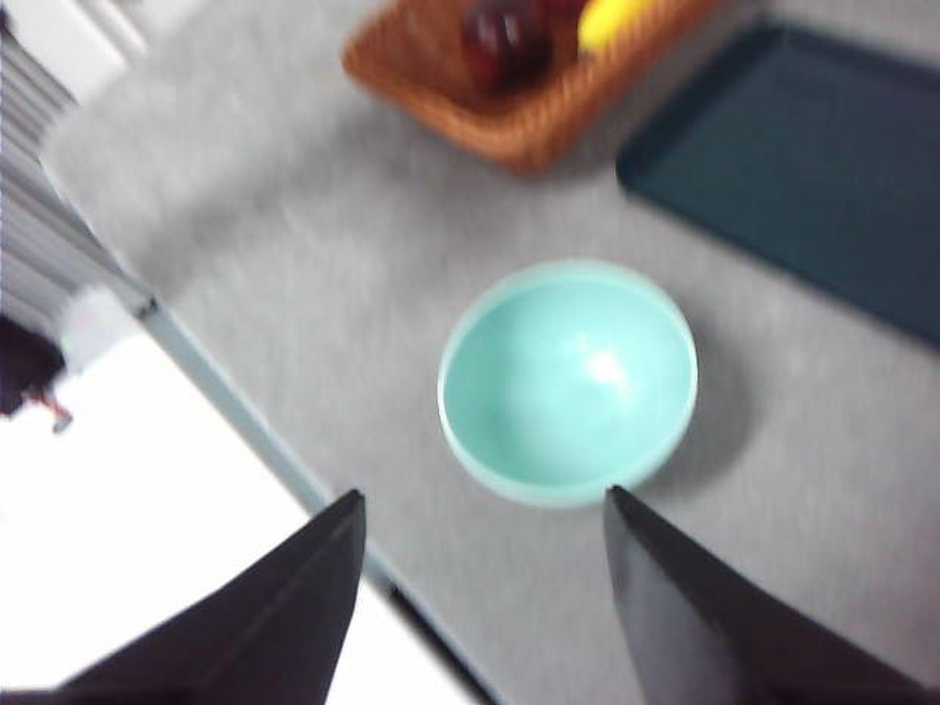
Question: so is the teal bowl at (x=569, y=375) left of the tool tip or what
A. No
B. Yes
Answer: A

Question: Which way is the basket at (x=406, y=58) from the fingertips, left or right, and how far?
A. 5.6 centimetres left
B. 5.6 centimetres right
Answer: A

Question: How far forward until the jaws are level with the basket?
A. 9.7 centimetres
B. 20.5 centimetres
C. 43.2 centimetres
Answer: C

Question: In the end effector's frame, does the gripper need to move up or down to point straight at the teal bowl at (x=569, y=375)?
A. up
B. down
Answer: B

